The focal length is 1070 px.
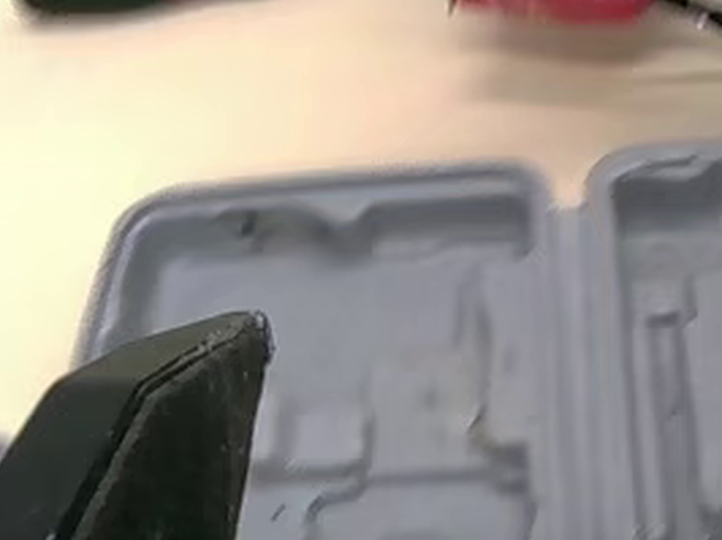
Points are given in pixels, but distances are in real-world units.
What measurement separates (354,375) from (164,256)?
0.07 m

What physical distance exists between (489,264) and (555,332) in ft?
0.11

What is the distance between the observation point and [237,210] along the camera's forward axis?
11.79 inches

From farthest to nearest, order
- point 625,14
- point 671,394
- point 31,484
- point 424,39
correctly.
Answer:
1. point 424,39
2. point 625,14
3. point 671,394
4. point 31,484

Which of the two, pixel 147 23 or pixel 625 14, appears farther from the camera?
pixel 147 23

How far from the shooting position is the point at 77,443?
0.07 m

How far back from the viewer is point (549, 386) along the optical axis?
0.791 feet

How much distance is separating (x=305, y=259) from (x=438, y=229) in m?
0.04

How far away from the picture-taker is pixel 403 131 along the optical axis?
1.071ft

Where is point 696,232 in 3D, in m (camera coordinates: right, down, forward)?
(0.085, -0.010, 0.264)

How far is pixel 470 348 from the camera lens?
0.26 meters

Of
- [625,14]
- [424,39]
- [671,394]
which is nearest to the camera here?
[671,394]

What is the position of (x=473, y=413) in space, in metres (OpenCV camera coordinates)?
(0.027, 0.034, 0.253)

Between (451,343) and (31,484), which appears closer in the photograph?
(31,484)

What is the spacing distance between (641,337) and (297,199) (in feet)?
0.34

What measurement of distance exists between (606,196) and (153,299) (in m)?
0.12

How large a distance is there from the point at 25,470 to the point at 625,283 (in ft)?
0.66

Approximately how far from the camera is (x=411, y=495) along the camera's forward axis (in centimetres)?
24.5

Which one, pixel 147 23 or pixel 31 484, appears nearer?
pixel 31 484

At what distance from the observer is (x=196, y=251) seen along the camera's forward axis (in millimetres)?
305

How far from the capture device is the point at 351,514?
0.25 meters

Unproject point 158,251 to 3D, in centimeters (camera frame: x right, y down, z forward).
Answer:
(-5.3, -0.5, 30.4)

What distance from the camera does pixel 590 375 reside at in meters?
0.24
